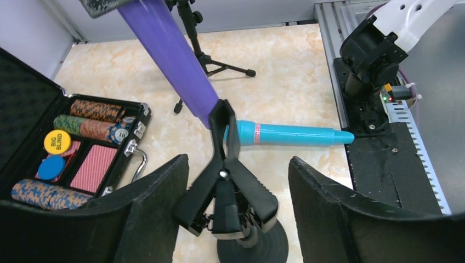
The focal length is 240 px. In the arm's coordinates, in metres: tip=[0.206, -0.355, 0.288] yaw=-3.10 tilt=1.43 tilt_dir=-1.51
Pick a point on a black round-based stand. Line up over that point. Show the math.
Black round-based stand: at (268, 251)
Going straight down, the gripper lands at: (264, 231)
Offset right in the image ~ 0.004 m
Offset up in the image ~ -0.028 m
Image right, in the arm's axes = (cos(yaw), sin(yaw)) = (cos(-3.10), sin(-3.10)) = (-0.999, -0.042)
Image up, in the arm's axes = (-sin(yaw), cos(yaw)) = (0.042, -0.999)
Move = offset right * image right + offset up * image up = 0.004 * (-0.999, -0.042) + (-0.028) * (0.042, -0.999) = (-0.005, 0.028) m
New position = tip + move = (0.206, -0.355) + (-0.005, 0.028) = (0.201, -0.327) m
Length of the move = sqrt((-0.005)**2 + 0.028**2) = 0.028 m
Lined up already (within 0.02 m)? 0.028 >= 0.02, so no
